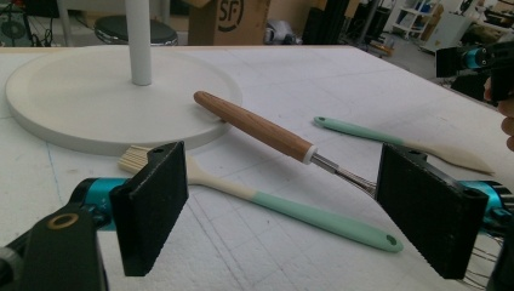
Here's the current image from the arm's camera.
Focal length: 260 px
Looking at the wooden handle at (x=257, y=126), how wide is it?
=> 1.7 cm
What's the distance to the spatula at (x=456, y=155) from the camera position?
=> 31.1 cm
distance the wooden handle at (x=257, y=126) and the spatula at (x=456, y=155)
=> 25.7 cm
